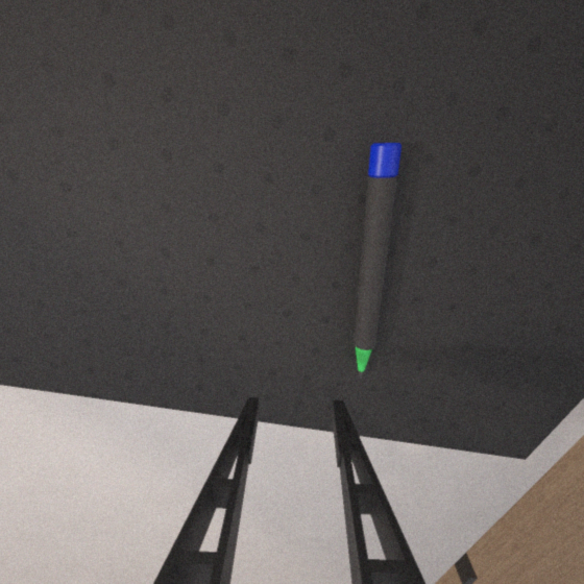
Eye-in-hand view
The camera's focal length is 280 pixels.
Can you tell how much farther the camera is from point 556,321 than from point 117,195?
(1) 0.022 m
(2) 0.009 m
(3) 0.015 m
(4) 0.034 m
4
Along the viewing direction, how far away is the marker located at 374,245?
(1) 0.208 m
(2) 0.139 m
2
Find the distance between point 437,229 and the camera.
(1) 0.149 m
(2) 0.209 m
1
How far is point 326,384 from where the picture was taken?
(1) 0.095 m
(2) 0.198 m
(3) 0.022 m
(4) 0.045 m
2
